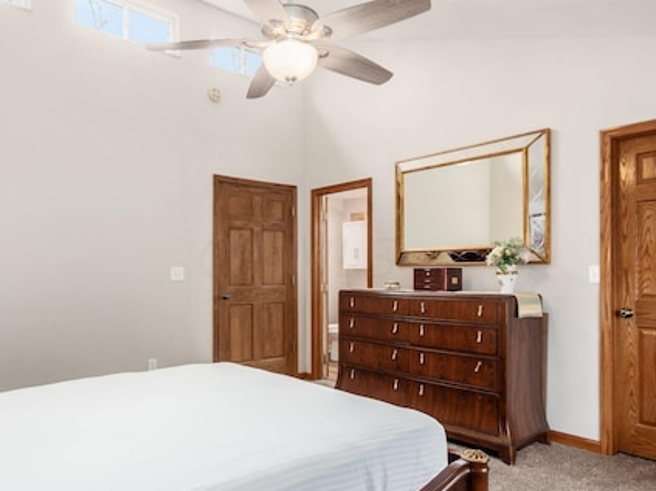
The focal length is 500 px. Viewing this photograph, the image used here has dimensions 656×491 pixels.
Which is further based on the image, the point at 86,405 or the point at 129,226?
the point at 129,226

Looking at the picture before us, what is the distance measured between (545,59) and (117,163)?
3.28m

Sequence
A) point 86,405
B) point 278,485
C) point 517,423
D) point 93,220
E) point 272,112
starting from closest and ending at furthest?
point 278,485 → point 86,405 → point 517,423 → point 93,220 → point 272,112

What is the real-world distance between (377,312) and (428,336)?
489mm

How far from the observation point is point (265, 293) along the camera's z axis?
5.00 metres

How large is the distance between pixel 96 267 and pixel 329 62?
2.42 m

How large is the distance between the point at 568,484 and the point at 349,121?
137 inches

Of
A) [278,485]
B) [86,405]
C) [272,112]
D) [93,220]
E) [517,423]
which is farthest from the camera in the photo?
[272,112]

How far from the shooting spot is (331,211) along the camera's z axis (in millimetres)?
6885

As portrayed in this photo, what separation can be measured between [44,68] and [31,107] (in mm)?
312

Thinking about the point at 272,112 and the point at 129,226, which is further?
the point at 272,112

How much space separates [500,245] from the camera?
3512 mm

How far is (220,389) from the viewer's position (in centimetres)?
206

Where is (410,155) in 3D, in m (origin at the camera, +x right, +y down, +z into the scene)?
(0.71, -0.78, 4.40)

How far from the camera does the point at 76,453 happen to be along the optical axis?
133 centimetres

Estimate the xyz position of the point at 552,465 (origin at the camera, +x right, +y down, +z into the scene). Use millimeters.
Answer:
(1349, 1333, 3059)

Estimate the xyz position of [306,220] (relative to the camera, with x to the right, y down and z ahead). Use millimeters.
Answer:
(-244, -263, 5319)

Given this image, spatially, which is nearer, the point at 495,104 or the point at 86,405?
the point at 86,405

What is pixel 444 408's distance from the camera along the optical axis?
3.39m

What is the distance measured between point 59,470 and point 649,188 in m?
3.47

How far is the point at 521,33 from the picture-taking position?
11.8ft

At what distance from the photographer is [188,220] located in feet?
14.2

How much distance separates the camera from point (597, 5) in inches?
115
